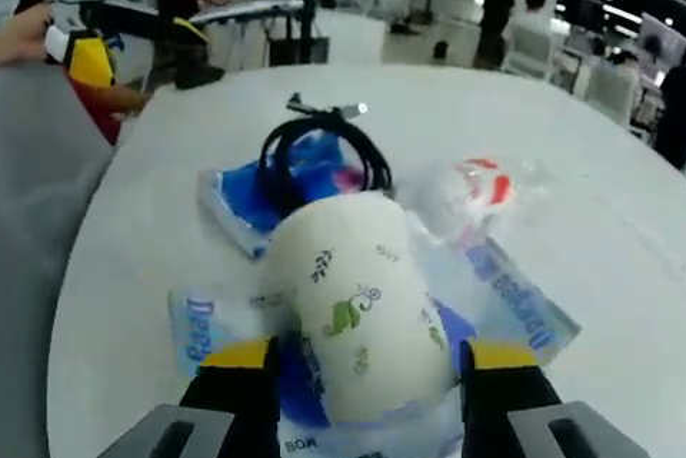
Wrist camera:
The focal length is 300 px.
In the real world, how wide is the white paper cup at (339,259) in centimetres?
4.5
